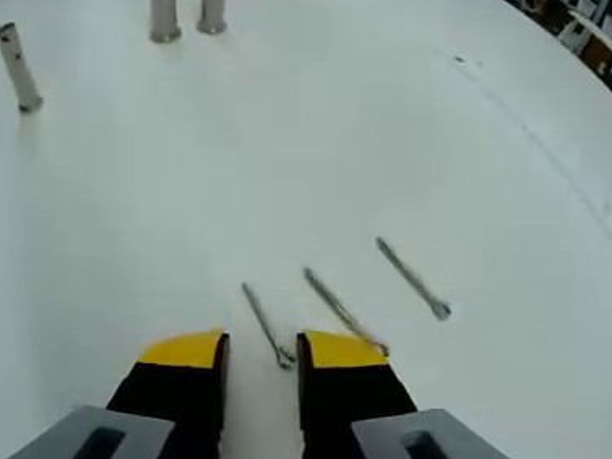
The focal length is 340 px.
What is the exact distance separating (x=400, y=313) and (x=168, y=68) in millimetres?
209

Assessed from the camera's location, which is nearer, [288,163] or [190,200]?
[190,200]

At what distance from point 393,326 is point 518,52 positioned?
490 mm

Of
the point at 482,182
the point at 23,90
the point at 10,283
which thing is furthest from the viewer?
the point at 482,182

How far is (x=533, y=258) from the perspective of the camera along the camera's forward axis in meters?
0.19

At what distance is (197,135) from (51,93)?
0.12 metres

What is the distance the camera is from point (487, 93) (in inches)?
11.23

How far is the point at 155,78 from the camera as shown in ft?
0.64

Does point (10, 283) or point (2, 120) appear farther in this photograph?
point (2, 120)

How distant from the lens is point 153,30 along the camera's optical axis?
21.5 cm

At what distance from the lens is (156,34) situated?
0.22 metres

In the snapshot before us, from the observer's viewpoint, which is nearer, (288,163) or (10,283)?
(10,283)

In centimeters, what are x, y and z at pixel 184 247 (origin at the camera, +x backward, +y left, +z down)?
(-14.3, 5.2, 0.9)

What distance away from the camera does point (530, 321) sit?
0.532ft

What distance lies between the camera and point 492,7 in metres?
0.54

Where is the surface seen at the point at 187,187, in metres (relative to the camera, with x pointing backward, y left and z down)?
(-0.159, 0.057, -0.020)

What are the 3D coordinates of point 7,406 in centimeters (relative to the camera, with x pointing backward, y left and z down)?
(-8.5, 11.3, 7.9)

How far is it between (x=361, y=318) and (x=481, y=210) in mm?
111

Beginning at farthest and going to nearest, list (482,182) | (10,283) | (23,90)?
(482,182) > (23,90) > (10,283)

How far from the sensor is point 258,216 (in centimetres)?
16.0

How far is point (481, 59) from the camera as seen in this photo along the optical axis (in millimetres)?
333

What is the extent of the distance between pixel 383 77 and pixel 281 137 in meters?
0.12

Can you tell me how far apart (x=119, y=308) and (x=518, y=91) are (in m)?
0.41
